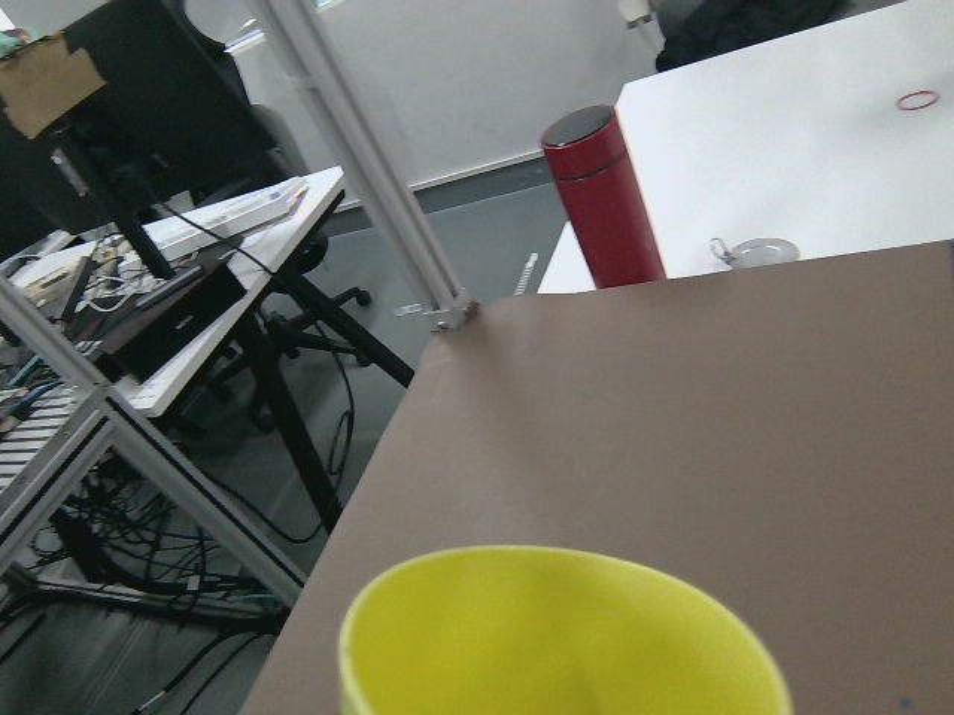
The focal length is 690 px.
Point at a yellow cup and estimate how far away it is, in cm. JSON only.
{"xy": [485, 629], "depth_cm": 17.7}
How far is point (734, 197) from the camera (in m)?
0.762
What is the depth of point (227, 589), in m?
1.518
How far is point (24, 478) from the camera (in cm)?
87.4
